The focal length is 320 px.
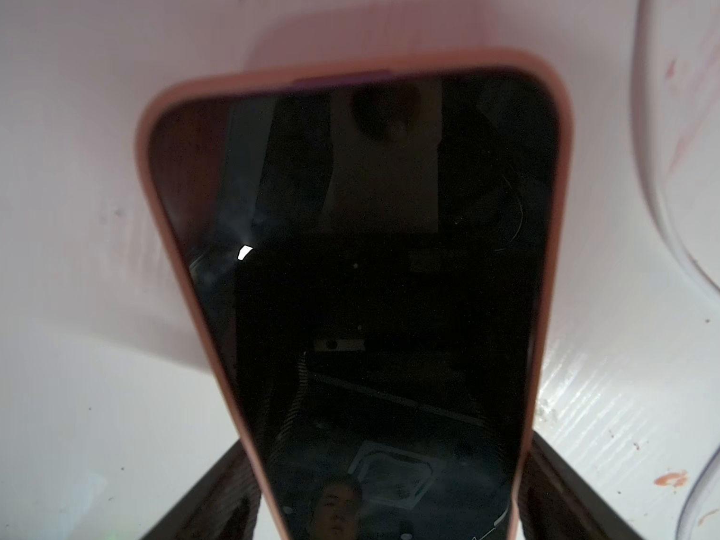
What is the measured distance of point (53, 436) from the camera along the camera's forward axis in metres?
0.13

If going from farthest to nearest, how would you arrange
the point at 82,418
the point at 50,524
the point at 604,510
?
the point at 50,524 > the point at 82,418 > the point at 604,510

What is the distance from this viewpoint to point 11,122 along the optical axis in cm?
8.3

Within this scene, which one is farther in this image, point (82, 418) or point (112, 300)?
point (82, 418)

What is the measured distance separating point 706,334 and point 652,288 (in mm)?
28

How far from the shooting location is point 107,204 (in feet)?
0.29

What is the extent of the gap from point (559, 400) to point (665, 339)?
0.04 meters

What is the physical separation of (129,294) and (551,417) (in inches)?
5.67

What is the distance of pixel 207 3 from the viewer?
6.9 centimetres

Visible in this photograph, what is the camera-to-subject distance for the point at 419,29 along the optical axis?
0.07 metres

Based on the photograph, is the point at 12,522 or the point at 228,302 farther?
the point at 12,522

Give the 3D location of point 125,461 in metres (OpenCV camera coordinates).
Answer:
(-0.089, 0.069, 0.132)

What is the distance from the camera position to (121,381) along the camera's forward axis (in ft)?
0.38

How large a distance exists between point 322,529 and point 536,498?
6.2 centimetres

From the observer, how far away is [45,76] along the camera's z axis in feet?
0.26

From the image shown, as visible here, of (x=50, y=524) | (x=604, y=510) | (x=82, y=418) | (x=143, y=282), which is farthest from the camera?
(x=50, y=524)

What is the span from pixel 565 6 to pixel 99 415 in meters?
0.18

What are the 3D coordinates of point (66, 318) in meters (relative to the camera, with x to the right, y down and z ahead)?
(-0.088, 0.013, 0.104)

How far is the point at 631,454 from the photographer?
116 mm

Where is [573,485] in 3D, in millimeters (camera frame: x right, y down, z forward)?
(47, 45, 67)

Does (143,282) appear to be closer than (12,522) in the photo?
Yes

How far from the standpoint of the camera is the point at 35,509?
0.15 meters

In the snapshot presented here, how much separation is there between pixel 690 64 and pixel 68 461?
22.8 centimetres
